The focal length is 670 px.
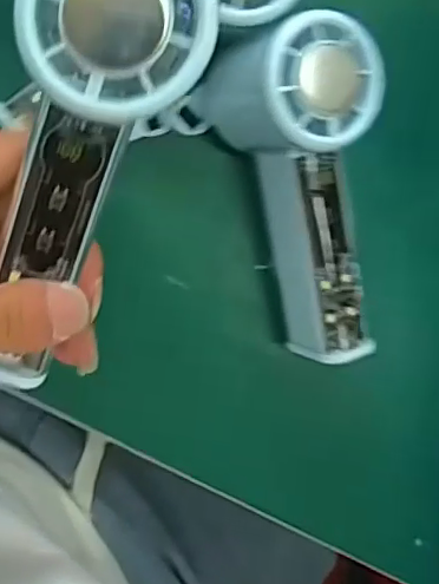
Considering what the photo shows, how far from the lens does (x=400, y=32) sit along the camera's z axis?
0.384 meters

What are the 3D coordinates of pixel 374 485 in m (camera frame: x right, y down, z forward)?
(0.082, 0.105, 0.399)

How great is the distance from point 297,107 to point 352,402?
0.191m

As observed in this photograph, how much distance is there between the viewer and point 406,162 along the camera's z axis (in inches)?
15.49

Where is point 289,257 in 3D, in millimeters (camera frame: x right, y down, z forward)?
(31, -17, 326)

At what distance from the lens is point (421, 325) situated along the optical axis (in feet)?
1.289

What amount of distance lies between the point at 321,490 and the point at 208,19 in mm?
295

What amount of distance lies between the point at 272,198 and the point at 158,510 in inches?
8.51

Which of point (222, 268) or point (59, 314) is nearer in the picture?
point (59, 314)

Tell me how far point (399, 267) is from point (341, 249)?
0.275 feet

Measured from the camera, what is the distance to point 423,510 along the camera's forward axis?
389 millimetres

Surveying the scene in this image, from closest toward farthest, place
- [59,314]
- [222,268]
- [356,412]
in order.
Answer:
[59,314], [222,268], [356,412]

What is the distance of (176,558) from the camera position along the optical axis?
0.430m

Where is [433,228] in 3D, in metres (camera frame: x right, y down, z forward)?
(0.114, -0.037, 0.388)

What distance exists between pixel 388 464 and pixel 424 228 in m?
0.132

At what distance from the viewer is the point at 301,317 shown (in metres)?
0.331

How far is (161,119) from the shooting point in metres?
0.326

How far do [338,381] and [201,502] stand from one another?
119 mm

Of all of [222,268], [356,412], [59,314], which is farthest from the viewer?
[356,412]

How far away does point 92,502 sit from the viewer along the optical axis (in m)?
0.405

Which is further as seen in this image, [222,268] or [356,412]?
[356,412]

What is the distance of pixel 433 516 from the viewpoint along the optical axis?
386 mm
